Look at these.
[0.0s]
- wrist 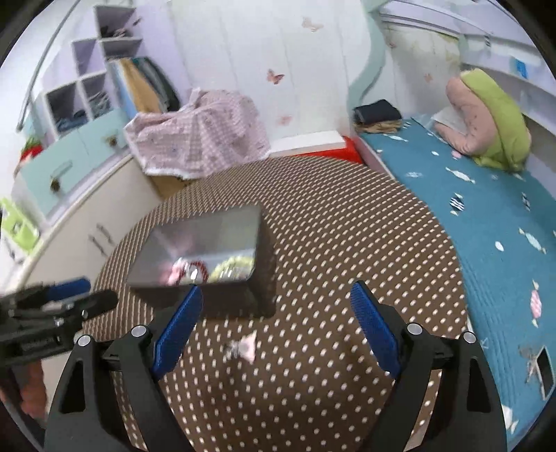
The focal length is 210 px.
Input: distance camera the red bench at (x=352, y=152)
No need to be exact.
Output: 50 inches.
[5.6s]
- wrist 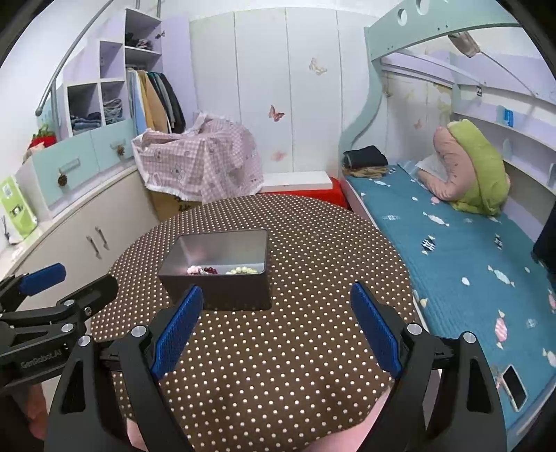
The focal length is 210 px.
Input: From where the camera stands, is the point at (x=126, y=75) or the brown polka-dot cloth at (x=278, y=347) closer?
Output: The brown polka-dot cloth at (x=278, y=347).
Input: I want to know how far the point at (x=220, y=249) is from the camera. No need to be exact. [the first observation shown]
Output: 11 inches.
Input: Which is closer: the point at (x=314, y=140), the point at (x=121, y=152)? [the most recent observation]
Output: The point at (x=121, y=152).
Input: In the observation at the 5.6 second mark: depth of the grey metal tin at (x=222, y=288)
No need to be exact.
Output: 10 inches.
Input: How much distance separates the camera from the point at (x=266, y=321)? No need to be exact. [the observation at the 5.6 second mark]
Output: 10 inches.
